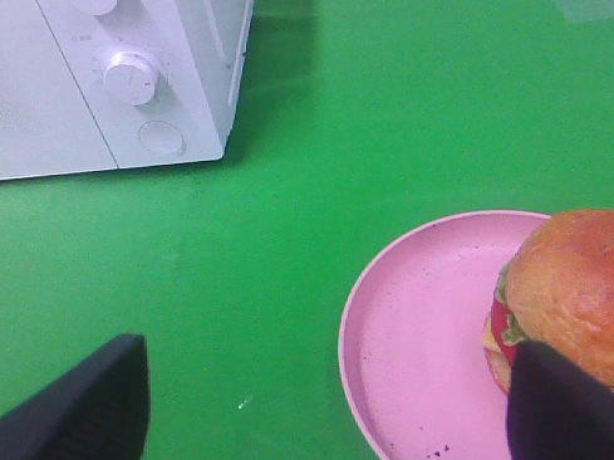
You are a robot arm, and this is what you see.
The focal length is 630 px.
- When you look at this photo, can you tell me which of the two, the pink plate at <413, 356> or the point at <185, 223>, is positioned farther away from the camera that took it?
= point at <185, 223>
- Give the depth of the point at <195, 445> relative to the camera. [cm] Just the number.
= 39.0
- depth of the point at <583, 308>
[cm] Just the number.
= 29.5
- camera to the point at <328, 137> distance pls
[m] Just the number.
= 0.557
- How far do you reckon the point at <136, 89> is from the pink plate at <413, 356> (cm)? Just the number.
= 27.2
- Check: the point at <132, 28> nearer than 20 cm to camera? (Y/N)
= N.
